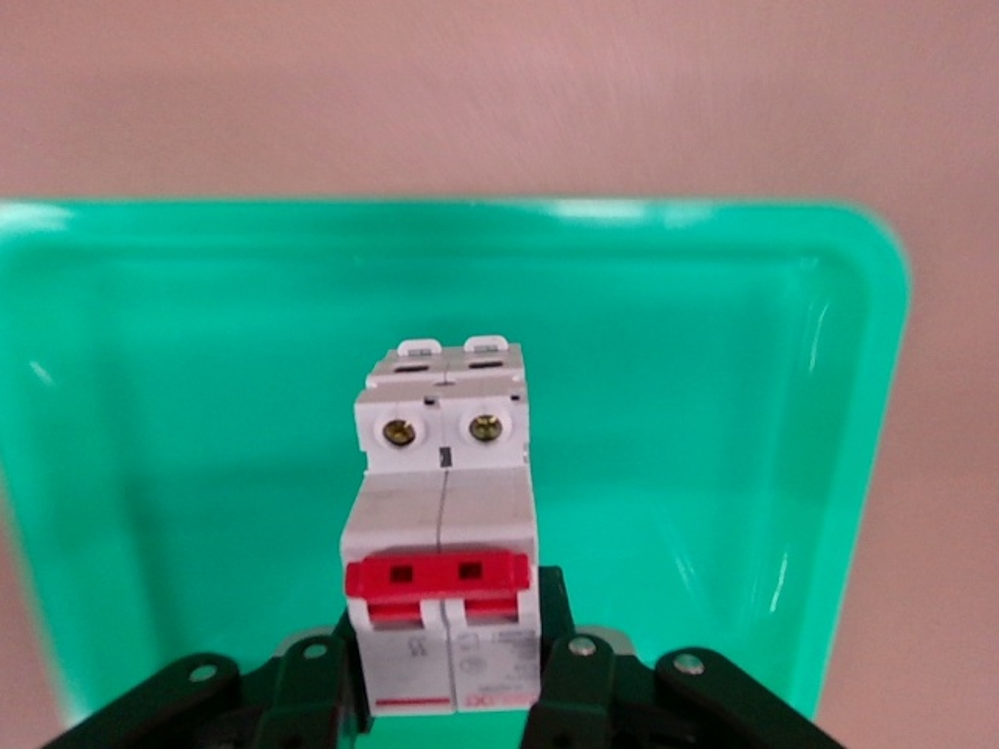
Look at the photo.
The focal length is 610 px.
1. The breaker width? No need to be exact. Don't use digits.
four centimetres
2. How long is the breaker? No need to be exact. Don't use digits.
nine centimetres
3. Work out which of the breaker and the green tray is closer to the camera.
the breaker
